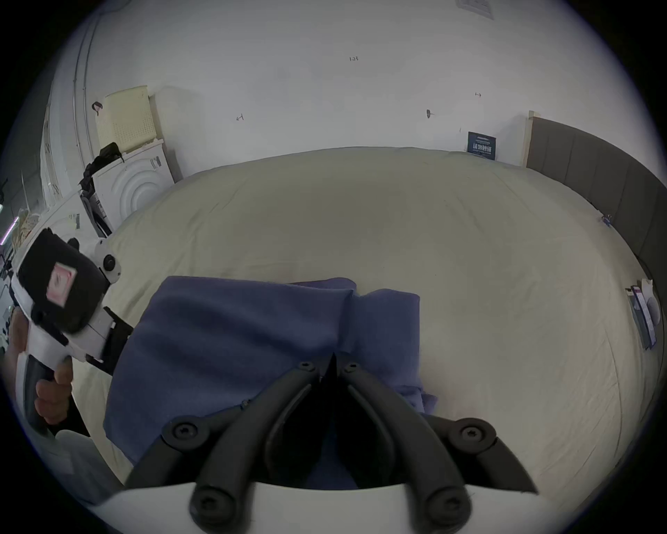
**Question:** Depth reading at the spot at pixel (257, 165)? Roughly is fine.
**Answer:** ~0.73 m

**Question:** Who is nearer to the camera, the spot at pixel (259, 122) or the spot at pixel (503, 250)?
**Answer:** the spot at pixel (503, 250)

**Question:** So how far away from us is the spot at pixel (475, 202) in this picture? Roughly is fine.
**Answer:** ~0.27 m

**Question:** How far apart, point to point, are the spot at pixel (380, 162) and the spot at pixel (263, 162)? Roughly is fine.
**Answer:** ~0.55 m

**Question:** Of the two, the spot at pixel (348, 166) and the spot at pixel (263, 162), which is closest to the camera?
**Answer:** the spot at pixel (348, 166)

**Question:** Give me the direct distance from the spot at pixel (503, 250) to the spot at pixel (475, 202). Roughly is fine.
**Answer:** ~0.13 m

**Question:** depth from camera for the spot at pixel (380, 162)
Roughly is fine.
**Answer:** ~0.49 m

